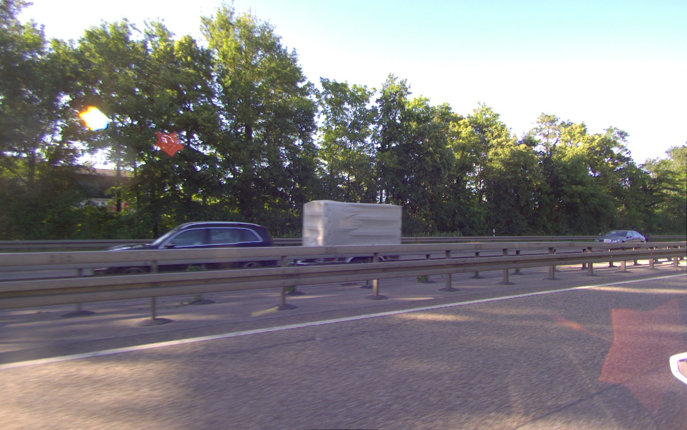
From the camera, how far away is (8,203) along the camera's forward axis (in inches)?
643

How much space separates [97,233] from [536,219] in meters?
37.3

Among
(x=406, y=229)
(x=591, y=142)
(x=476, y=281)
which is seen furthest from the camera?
(x=591, y=142)

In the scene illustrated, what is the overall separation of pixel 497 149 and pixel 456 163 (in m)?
4.36

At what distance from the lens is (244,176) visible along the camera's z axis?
2080cm

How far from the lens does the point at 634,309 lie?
20.4ft

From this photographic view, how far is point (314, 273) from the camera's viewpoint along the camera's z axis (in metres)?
6.25

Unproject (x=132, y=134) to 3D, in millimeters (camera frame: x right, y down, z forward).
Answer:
(-11077, -4163, 18297)

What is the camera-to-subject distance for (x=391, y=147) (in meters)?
27.7

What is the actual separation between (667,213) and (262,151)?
58100mm

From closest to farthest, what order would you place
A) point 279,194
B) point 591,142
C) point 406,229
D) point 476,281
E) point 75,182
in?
point 476,281, point 406,229, point 75,182, point 279,194, point 591,142

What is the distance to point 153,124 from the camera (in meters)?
18.4

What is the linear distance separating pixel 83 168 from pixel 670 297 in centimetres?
2485

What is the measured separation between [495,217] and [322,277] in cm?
3180

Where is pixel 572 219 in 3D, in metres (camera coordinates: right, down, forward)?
(24.83, 0.18, 38.65)

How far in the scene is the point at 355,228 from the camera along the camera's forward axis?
11.7 m

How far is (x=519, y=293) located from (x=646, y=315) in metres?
2.01

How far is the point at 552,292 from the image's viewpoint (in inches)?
294

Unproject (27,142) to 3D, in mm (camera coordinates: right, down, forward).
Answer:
(-15641, -3538, 17278)

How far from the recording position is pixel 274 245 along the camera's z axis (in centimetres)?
609

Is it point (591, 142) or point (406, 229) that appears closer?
point (406, 229)

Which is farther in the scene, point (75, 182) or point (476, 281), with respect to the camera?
point (75, 182)
